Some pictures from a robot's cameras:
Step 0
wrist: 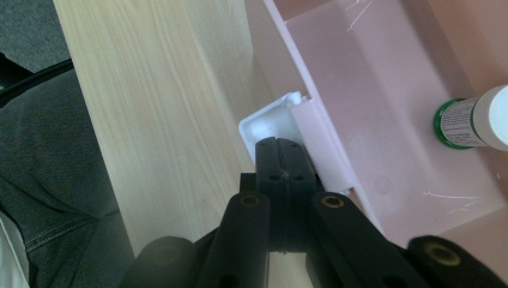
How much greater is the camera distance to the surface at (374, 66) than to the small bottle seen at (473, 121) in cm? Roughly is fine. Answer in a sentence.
It's 4 centimetres farther away.
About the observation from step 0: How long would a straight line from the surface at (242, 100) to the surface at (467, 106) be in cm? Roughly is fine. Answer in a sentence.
I'd say 16 centimetres.
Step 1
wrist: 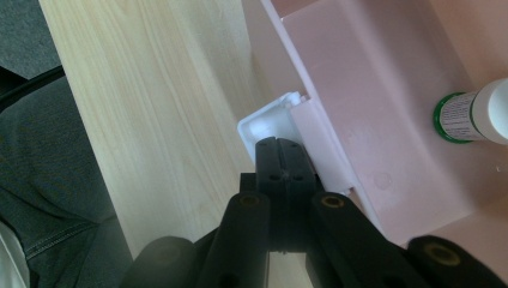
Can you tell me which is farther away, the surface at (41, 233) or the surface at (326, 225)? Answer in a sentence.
The surface at (41, 233) is further away.
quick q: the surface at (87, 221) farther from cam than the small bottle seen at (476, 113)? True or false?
True.
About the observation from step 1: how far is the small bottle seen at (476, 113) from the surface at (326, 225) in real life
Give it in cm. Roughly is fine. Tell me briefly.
About 16 centimetres apart.
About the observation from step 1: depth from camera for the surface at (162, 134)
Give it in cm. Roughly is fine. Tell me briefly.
Somewhere near 22 centimetres.
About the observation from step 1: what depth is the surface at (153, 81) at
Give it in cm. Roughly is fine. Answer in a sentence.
I'd say 22 centimetres.
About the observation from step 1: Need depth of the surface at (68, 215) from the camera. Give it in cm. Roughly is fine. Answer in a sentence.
The camera is 31 centimetres from the surface at (68, 215).
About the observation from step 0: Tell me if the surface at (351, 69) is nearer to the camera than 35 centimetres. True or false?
True.
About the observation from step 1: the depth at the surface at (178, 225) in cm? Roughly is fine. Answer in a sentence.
Its depth is about 21 centimetres.
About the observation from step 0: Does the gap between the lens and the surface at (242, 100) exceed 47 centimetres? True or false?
False.
